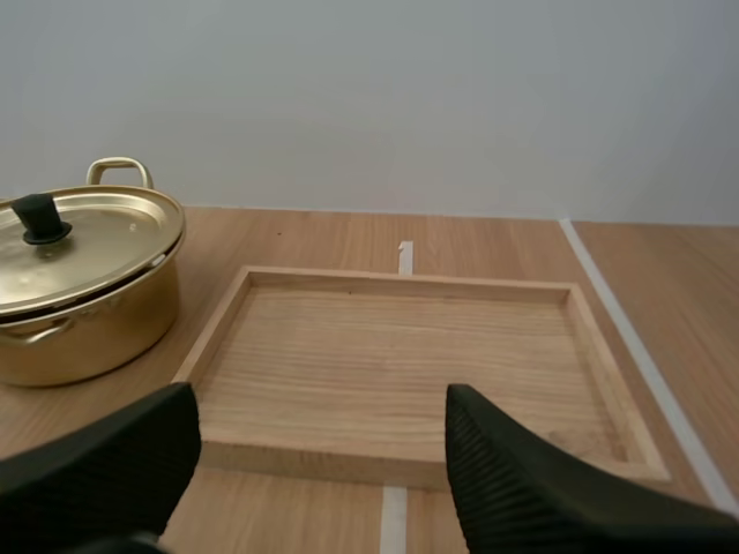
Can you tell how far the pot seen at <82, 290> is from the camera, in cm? 24.7
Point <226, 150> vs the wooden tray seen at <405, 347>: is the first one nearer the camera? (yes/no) No.
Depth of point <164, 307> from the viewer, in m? 0.313
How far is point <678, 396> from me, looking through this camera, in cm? 27.8
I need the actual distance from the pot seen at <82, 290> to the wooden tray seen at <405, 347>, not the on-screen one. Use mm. 197
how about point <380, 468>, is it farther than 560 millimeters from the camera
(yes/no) No.
